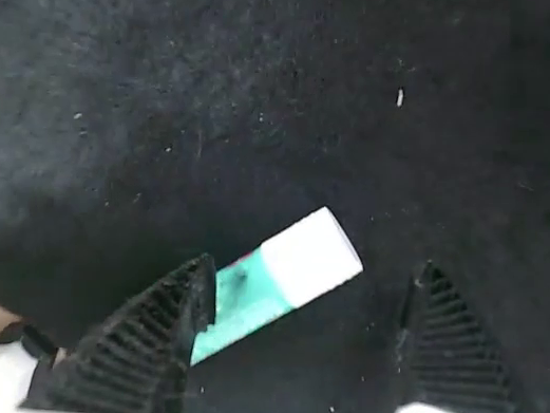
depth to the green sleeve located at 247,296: 13.2 cm.
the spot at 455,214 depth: 14.6 cm.
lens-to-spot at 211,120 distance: 13.7 cm.
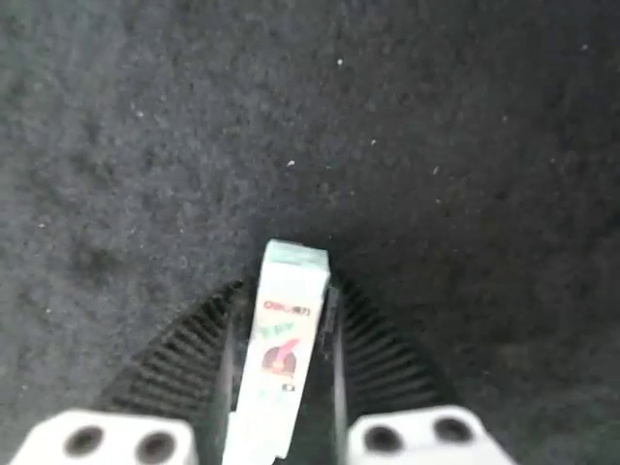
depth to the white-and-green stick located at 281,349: 12.8 cm.
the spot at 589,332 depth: 14.3 cm.
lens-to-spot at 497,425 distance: 15.8 cm.
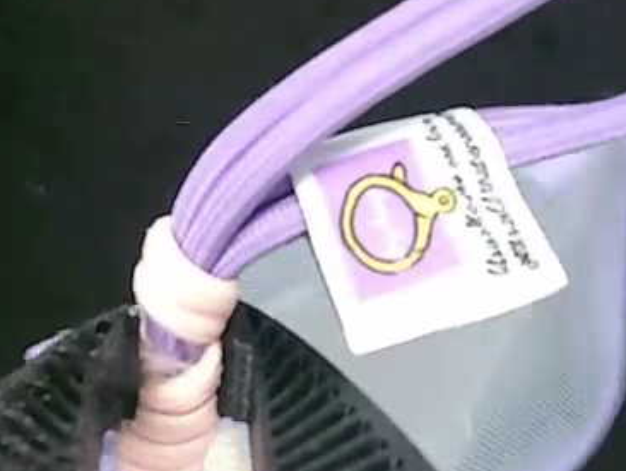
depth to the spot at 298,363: 11.7 cm.
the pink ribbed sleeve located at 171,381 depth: 12.7 cm.
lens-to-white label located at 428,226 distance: 11.4 cm.
